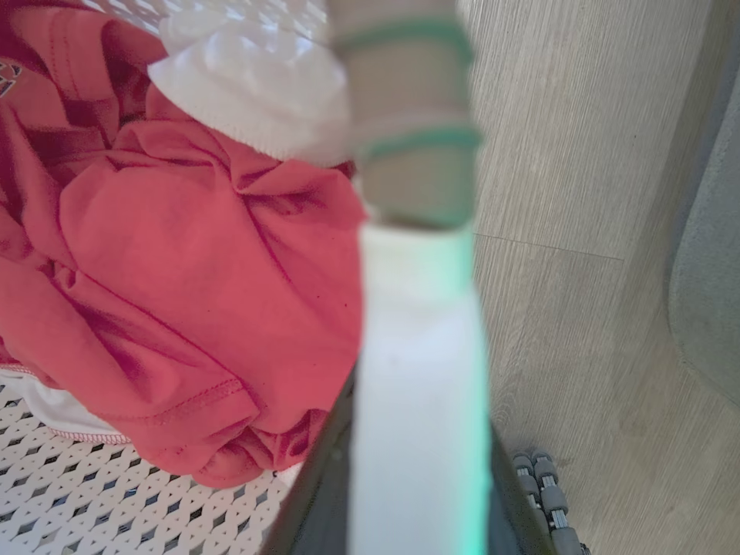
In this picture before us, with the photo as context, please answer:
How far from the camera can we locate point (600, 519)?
416 mm

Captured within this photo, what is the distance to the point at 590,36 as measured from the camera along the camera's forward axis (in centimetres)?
33.7

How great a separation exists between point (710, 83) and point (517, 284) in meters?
0.259

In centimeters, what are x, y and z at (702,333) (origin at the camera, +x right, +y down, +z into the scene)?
(21.1, 3.6, 22.0)

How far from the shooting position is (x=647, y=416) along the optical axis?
386 mm

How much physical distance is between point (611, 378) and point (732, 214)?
0.237m

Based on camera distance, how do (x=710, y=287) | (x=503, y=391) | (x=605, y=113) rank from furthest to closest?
(x=503, y=391)
(x=605, y=113)
(x=710, y=287)

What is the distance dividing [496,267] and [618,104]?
19.5 centimetres

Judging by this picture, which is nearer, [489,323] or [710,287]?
[710,287]

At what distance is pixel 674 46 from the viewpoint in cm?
32.1

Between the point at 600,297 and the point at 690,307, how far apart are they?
147 mm

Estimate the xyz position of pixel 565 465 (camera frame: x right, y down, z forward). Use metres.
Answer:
(0.223, 0.214, 0.413)

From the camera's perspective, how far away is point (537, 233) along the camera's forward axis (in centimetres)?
37.9

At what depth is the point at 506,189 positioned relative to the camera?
14.88 inches

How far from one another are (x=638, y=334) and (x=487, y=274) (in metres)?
0.170

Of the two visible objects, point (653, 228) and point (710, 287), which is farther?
point (653, 228)

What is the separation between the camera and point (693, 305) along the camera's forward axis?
228mm

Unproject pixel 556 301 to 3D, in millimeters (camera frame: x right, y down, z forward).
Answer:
(198, 26, 386)

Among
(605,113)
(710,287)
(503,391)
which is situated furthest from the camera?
(503,391)

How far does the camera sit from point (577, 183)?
36.2 cm

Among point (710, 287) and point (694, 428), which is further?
point (694, 428)

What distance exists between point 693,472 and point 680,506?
45 mm

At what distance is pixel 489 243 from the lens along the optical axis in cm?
39.1
